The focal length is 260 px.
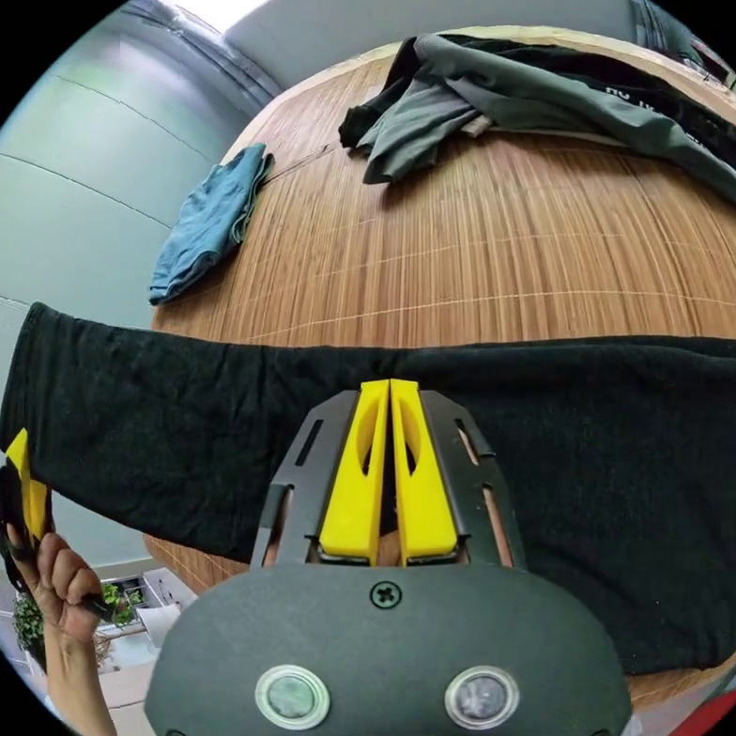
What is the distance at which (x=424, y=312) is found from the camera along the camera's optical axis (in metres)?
0.23

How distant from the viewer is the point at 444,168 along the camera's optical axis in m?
0.26

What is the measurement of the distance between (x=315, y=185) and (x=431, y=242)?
0.26 m

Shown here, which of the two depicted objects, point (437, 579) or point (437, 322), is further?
point (437, 322)

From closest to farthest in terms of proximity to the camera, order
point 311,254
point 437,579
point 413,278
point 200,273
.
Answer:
point 437,579, point 413,278, point 311,254, point 200,273

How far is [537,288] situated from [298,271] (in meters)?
0.28

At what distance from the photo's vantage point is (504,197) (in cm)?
21.7

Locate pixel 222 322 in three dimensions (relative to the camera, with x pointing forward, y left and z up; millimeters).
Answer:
(391, 238, 78)

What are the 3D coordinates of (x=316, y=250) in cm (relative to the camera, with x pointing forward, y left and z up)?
(31.9, 6.7, 15.1)

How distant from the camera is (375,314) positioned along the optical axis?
252mm

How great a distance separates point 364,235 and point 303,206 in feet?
0.53

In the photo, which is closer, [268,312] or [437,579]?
[437,579]

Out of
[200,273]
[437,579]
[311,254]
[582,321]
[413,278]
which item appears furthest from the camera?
[200,273]

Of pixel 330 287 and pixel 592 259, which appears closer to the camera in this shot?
pixel 592 259

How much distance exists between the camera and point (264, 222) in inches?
16.19

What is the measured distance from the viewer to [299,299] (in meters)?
0.31

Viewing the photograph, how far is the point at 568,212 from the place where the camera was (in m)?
0.18

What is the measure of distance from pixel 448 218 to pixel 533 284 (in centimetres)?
11.5

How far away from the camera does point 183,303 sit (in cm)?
50.2

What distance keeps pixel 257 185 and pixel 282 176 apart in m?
0.09

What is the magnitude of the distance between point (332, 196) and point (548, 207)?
11.08 inches

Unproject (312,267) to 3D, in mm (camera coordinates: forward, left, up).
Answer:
(314, 71, 126)

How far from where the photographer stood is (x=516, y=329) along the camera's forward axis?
0.19m
